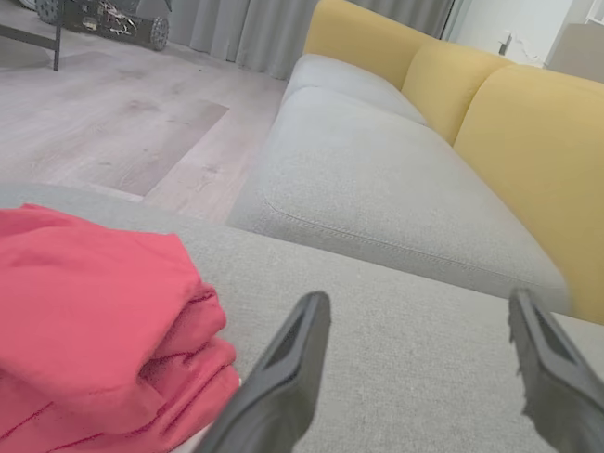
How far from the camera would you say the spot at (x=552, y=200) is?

Approximately 0.887 m.

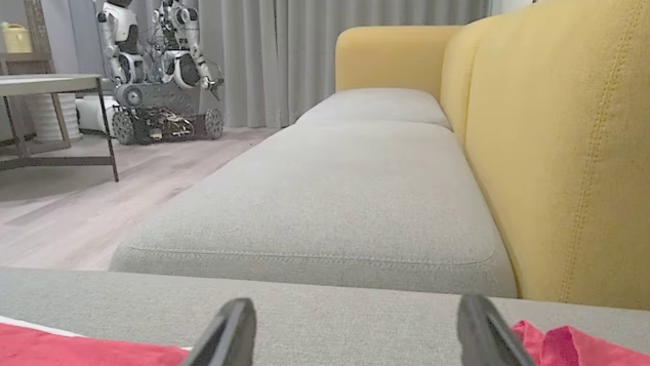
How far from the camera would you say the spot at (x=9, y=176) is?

Approximately 2.569 m.

